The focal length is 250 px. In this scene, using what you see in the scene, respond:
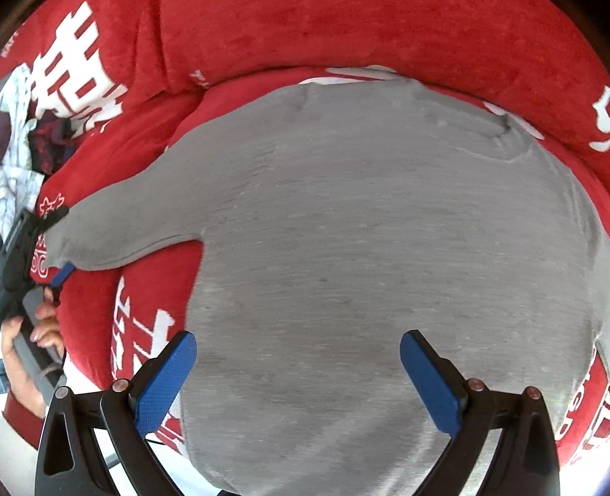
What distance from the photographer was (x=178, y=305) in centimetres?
19.7

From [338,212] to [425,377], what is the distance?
13.0 cm

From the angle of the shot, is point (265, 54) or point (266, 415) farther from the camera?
point (265, 54)

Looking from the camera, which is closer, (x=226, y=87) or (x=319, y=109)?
(x=319, y=109)

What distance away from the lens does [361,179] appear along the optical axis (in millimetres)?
184

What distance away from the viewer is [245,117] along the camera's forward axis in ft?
0.744

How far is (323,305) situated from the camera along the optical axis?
0.165m

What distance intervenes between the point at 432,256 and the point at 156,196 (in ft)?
0.922

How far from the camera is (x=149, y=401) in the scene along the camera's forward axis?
0.190ft

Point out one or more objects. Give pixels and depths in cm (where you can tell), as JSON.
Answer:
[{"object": "grey sweater", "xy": [383, 249], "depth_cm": 16.7}, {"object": "red sofa", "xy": [342, 36]}]

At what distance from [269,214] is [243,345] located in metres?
0.101

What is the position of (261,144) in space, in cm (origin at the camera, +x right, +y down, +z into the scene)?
(-3.9, -9.5, 20.8)

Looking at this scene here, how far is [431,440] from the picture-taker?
12.2 centimetres

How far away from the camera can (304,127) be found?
0.202 metres

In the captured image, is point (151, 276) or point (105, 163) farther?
point (105, 163)

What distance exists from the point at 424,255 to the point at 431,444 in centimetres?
14.7

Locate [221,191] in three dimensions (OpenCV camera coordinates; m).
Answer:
(-0.075, -0.051, 0.208)

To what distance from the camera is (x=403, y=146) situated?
0.608ft
